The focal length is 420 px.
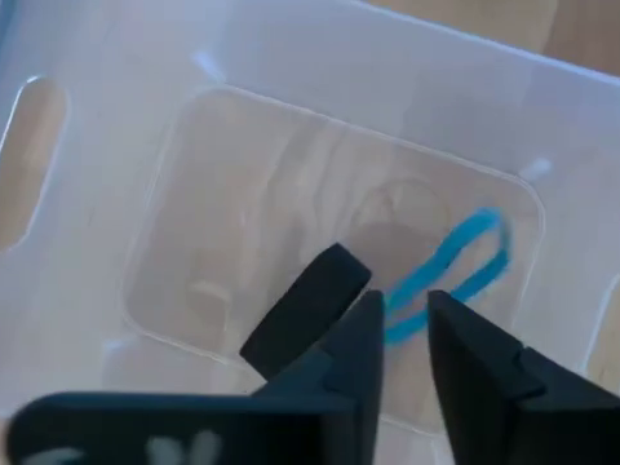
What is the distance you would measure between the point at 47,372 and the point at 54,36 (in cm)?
15.6

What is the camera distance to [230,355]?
7.49 inches

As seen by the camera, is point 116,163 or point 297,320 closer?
point 297,320

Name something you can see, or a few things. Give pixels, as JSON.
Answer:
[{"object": "blue band", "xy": [454, 274]}]

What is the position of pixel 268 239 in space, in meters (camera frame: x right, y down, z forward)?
(-0.018, 0.003, 0.189)

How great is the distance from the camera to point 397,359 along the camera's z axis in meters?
0.18

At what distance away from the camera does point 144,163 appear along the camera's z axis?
7.85 inches

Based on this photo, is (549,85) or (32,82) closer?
(549,85)

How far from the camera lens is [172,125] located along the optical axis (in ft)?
0.65

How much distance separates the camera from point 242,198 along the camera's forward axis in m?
0.19

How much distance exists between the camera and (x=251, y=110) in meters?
0.19

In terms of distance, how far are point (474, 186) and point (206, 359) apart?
0.14 meters

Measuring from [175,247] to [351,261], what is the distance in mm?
82

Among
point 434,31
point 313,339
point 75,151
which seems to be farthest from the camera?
point 75,151

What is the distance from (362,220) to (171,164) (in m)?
0.09

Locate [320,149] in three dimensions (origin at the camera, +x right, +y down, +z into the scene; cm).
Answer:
(0.5, -3.7, 18.7)

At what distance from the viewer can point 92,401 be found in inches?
1.47

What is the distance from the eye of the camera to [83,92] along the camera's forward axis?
205mm
